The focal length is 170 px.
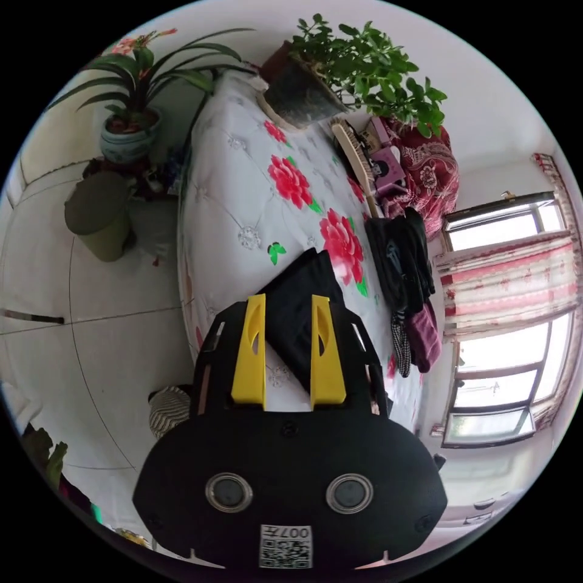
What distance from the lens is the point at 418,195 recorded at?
2.591ft

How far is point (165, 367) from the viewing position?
758mm

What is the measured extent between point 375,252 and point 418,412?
90.23 inches

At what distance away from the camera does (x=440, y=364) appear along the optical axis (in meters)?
1.602

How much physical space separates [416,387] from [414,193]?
66.16 inches

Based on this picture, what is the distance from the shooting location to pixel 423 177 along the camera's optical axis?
730 millimetres

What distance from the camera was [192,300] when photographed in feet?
0.843

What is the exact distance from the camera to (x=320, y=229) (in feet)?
1.285

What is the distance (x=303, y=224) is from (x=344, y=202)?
0.280m

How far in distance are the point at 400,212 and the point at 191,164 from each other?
3.881 feet

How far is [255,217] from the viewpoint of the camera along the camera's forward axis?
26.0 centimetres

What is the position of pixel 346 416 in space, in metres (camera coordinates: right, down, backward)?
(0.018, 0.043, -0.049)

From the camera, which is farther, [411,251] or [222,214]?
[411,251]

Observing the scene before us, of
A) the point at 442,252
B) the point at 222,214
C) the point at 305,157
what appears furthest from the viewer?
the point at 442,252

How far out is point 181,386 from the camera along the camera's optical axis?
0.770m

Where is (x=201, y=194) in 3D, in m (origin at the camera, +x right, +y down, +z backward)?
(-0.158, -0.171, -0.236)

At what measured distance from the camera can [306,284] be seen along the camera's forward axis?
29.7 centimetres

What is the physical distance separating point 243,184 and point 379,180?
0.923 metres

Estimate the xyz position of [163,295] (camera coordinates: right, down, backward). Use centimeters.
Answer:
(-75.0, 0.1, -81.5)

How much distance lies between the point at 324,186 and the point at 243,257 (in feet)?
1.251

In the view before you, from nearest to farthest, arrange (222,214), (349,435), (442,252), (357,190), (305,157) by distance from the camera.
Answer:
1. (349,435)
2. (222,214)
3. (305,157)
4. (357,190)
5. (442,252)

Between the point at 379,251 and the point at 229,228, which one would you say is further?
the point at 379,251
